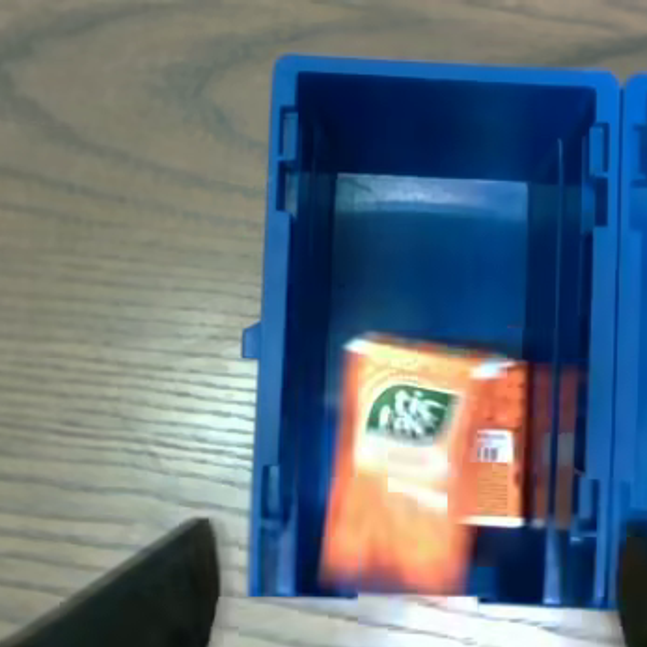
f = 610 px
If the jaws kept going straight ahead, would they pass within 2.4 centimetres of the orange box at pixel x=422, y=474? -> No
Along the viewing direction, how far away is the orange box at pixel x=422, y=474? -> It's about 20.6 centimetres away.
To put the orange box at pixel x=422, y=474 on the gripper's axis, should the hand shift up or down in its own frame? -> Shift down.
